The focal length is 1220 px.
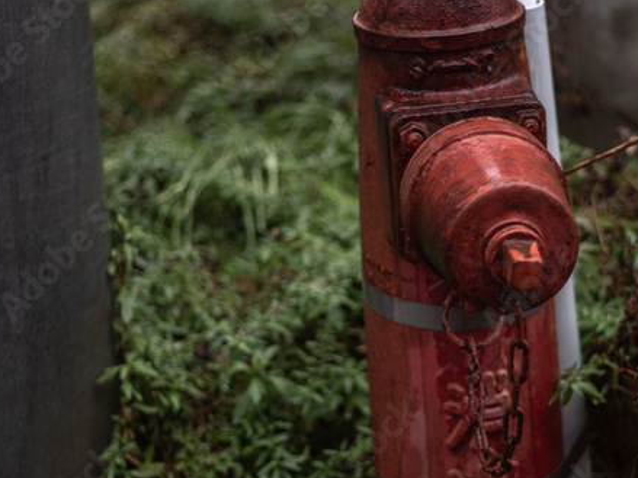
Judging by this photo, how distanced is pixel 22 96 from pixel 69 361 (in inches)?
22.5

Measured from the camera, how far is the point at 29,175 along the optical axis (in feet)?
8.01

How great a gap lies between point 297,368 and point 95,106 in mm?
910

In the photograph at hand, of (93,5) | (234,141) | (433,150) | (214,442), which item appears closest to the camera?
(433,150)

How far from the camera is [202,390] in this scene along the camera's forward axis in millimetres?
2988

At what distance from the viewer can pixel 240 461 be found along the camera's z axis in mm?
2978

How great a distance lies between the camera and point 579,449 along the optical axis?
8.80 feet

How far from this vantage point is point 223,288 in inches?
136

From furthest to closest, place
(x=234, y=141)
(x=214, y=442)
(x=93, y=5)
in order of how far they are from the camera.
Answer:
1. (x=93, y=5)
2. (x=234, y=141)
3. (x=214, y=442)

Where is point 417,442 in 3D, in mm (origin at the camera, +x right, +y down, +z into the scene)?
(199, 410, 2445)

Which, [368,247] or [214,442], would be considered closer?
[368,247]

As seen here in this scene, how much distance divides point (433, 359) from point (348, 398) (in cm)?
67

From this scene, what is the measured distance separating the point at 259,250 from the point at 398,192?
1.28 m

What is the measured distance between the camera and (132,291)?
2933mm

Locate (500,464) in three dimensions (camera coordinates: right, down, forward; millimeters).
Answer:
(350, 435, 2329)

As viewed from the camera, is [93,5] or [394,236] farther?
[93,5]

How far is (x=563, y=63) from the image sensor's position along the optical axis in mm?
3778

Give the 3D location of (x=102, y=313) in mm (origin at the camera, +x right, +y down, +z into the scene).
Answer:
(-468, 162, 2687)

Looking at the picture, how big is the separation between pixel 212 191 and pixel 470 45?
6.09ft

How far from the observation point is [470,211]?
1.99 m

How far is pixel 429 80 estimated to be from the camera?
87.0 inches

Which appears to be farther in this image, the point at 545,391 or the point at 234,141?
the point at 234,141

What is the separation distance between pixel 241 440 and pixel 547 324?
3.00ft
